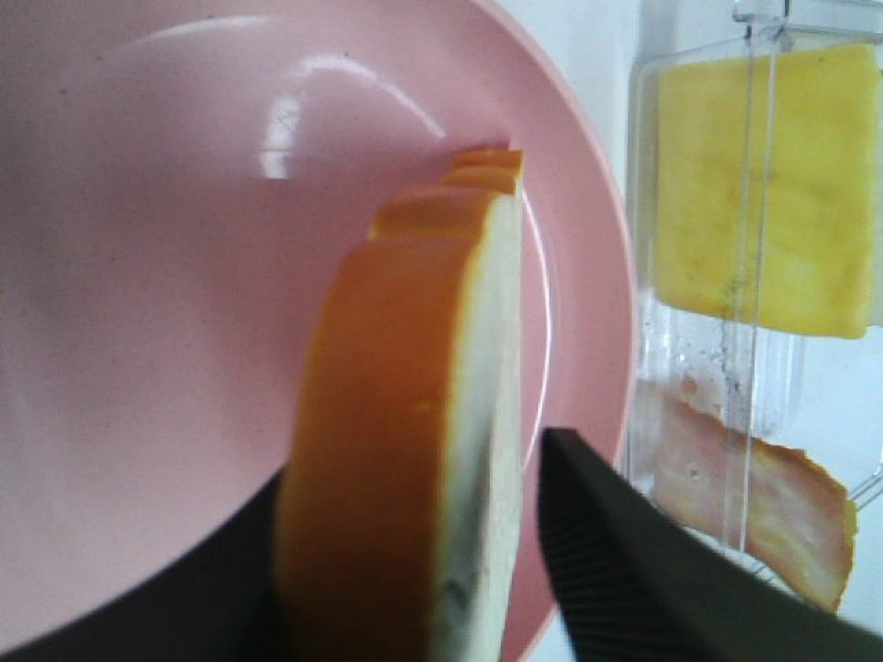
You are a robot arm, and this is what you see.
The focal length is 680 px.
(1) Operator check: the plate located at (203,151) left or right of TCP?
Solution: Left for the plate located at (203,151).
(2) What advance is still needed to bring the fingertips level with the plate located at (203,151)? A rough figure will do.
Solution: Something like 0.05 metres.
